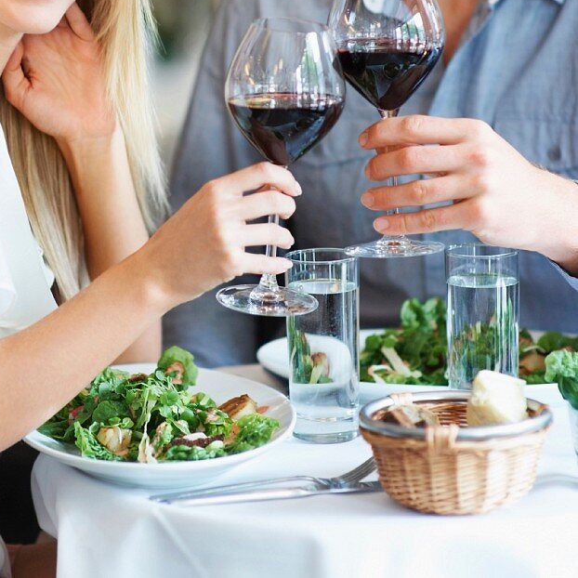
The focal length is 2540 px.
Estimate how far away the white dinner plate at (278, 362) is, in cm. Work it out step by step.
Endpoints: (257, 355), (555, 392)
True size ≈ 21.8 cm
Apparent size = √((555 - 257)² + (392 - 355)²) = 300 px
Depth = focal length · true size / apparent size = 2540 · 21.8 / 300 = 184.6 cm
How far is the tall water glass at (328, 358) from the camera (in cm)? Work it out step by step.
Endpoints: (323, 247), (323, 444)
True size ≈ 13.9 cm
Apparent size = 444 - 247 = 197 px
Depth = focal length · true size / apparent size = 2540 · 13.9 / 197 = 179.2 cm
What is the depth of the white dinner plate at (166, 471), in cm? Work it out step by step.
Endpoints: (26, 440), (293, 413)
True size ≈ 18.2 cm
Apparent size = √((293 - 26)² + (440 - 413)²) = 268 px
Depth = focal length · true size / apparent size = 2540 · 18.2 / 268 = 172.5 cm
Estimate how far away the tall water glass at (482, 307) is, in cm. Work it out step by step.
Endpoints: (468, 244), (470, 389)
True size ≈ 10.5 cm
Apparent size = √((470 - 468)² + (389 - 244)²) = 145 px
Depth = focal length · true size / apparent size = 2540 · 10.5 / 145 = 183.9 cm
